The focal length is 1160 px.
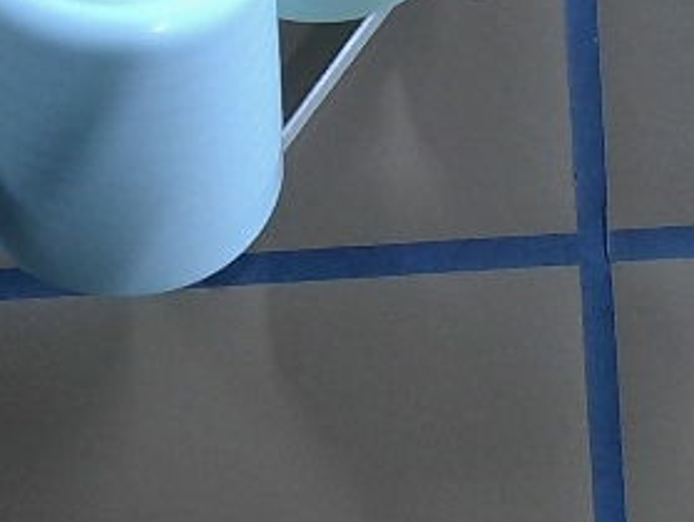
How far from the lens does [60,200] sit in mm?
239

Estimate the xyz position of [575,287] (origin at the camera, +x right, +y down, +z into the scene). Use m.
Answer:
(0.070, 0.008, 0.351)

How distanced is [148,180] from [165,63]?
0.100ft

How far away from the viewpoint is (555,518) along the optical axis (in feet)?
1.14

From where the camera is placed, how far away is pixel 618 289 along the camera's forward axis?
0.35 meters

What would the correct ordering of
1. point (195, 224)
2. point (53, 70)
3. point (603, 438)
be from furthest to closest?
point (603, 438)
point (195, 224)
point (53, 70)

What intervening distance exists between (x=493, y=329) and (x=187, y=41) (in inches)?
6.72

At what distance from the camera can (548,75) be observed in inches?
14.01

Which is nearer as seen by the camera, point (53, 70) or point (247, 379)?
point (53, 70)

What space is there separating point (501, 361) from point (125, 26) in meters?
0.18

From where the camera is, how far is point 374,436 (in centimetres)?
35.4

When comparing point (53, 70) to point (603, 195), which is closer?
point (53, 70)

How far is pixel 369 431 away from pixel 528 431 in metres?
0.05

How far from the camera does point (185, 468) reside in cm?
35.8

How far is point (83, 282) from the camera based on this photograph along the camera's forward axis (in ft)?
0.86

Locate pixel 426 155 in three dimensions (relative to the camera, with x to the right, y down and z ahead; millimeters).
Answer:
(25, -32, 358)

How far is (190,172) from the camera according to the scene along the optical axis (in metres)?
0.24

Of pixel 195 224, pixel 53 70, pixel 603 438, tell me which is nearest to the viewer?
pixel 53 70

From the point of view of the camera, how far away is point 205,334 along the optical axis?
0.36m

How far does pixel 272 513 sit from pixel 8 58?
7.29 inches

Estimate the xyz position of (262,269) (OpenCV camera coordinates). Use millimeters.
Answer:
(-26, 3, 360)

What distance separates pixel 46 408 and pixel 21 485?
0.082 feet

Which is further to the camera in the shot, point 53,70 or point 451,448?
point 451,448
